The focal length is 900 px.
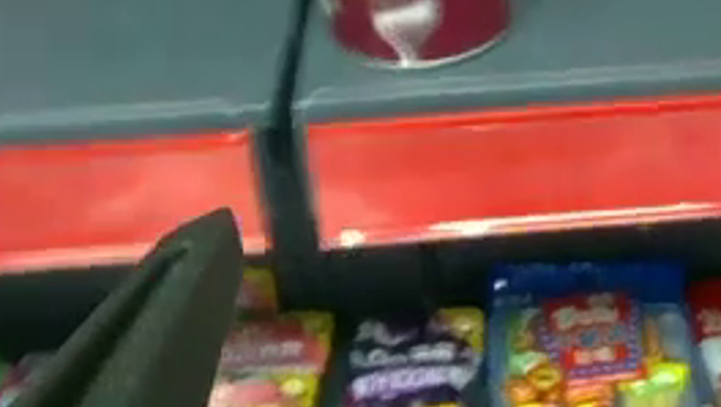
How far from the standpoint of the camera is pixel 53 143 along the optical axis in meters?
0.310

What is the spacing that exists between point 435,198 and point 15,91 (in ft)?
0.489

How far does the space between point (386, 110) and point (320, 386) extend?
44.7 cm

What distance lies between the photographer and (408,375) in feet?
2.236

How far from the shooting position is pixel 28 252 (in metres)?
0.319

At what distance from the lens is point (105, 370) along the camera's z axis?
0.102 metres

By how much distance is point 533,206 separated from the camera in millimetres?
283

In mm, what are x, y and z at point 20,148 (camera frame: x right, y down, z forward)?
(-106, -16, 312)

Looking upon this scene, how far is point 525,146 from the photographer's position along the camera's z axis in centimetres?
27.9

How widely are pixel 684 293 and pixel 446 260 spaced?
199mm

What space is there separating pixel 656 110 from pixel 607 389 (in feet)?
1.288

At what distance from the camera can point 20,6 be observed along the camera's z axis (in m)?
0.379

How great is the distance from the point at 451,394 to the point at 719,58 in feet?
1.413

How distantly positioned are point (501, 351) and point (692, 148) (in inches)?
16.04

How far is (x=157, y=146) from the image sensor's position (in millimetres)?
301

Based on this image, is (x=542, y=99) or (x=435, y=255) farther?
(x=435, y=255)

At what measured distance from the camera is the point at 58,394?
0.320ft

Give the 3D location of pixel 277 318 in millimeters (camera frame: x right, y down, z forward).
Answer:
(-66, 96, 752)

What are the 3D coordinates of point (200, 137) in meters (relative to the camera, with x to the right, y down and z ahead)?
(-0.049, -0.020, 0.298)
